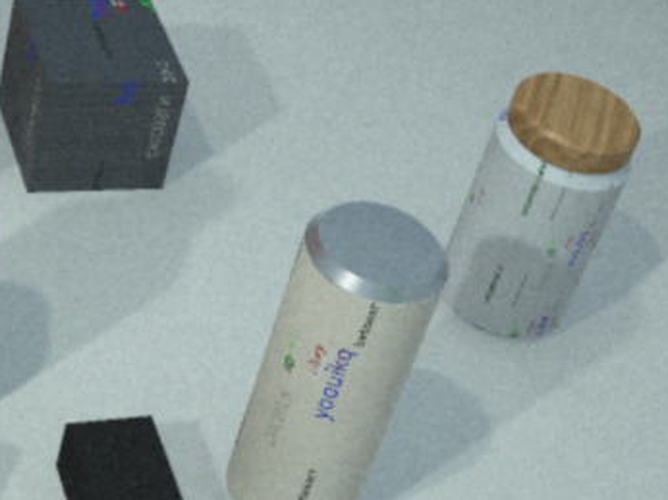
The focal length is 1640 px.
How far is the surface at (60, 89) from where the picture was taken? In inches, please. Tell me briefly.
28 inches, roughly.
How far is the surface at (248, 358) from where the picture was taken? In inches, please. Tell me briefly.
28 inches, roughly.
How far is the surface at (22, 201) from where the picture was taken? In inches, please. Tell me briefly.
30 inches, roughly.
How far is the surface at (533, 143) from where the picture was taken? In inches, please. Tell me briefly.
28 inches, roughly.
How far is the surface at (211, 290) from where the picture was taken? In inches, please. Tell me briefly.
29 inches, roughly.
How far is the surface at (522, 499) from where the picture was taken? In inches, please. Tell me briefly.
27 inches, roughly.
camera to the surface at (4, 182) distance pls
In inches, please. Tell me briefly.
Roughly 30 inches from the viewpoint.
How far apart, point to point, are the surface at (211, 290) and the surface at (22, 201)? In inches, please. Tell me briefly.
Roughly 4 inches in a straight line.
